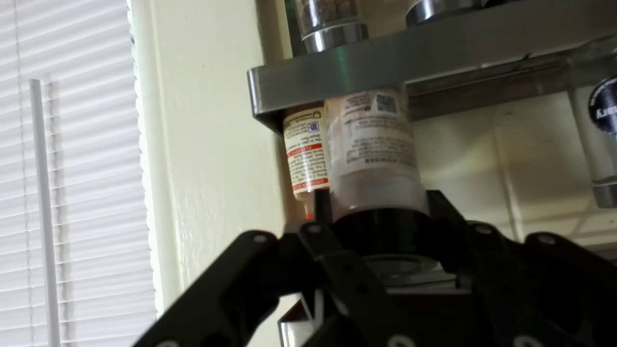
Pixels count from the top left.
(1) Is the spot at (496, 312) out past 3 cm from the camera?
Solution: yes
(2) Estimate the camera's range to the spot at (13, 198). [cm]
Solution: approx. 41.8 cm
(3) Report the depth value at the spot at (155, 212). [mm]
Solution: approx. 375 mm
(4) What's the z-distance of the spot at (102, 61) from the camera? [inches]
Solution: approx. 15.9 in
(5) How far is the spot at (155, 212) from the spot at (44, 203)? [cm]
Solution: approx. 14.3 cm
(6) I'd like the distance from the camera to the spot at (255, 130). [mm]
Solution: approx. 246 mm
